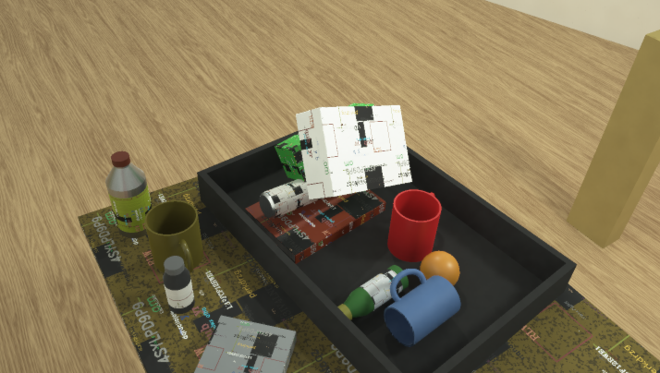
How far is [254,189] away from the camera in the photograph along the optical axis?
1.194 metres

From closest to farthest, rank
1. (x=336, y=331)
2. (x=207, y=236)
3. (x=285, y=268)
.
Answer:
(x=336, y=331) → (x=285, y=268) → (x=207, y=236)

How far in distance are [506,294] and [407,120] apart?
6.582 feet

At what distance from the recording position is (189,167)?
8.455 feet

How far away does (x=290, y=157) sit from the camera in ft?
3.579

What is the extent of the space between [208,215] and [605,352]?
758mm

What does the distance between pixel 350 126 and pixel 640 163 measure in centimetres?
147.7

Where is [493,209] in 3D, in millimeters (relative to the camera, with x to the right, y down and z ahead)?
(310, 43, 1070)

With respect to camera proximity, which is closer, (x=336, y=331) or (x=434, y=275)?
(x=336, y=331)

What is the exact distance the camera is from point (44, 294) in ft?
6.639

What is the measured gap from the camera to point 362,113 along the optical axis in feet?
3.396

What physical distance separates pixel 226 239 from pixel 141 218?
157mm

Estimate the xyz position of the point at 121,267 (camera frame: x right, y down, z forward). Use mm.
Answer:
(-370, 143, 1027)

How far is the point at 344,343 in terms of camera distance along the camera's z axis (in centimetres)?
88.7

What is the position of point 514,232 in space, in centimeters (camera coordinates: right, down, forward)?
(34.1, 8.5, 104.2)

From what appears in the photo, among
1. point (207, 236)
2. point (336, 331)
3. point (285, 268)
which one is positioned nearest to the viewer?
point (336, 331)

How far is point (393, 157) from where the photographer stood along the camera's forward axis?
3.554 ft

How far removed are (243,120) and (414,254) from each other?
197.9 centimetres

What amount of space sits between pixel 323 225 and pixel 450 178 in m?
0.273

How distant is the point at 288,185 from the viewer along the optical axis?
1084 mm

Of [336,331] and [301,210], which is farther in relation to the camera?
[301,210]

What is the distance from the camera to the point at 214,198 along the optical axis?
109.3 centimetres
